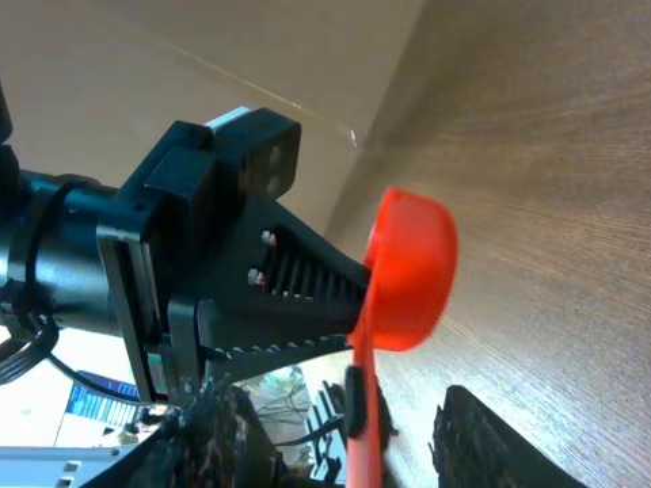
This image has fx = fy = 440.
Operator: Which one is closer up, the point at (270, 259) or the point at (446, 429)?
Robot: the point at (446, 429)
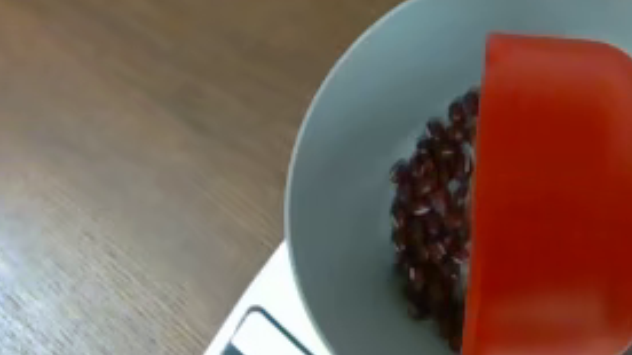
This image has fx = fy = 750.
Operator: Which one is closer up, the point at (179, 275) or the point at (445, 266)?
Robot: the point at (445, 266)
